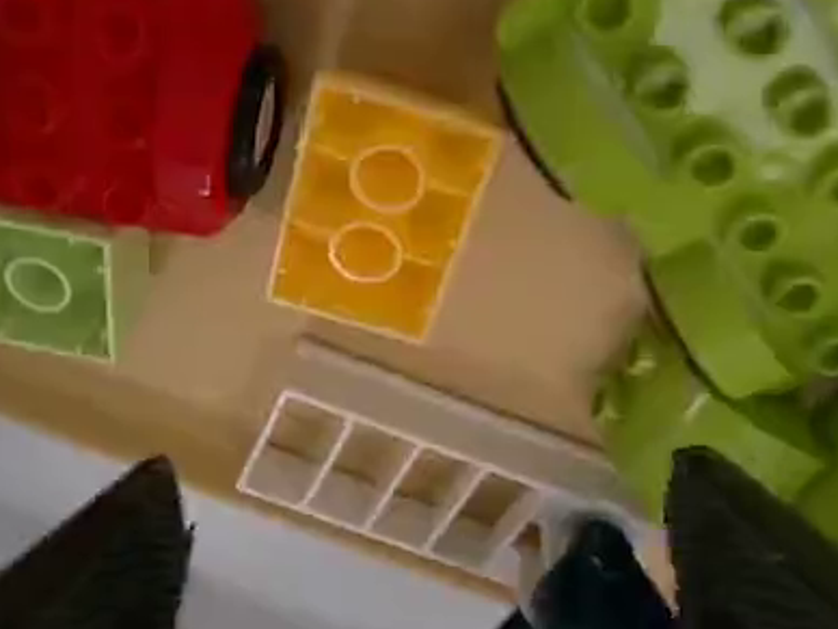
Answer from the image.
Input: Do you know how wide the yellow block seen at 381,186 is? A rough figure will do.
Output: 3 centimeters
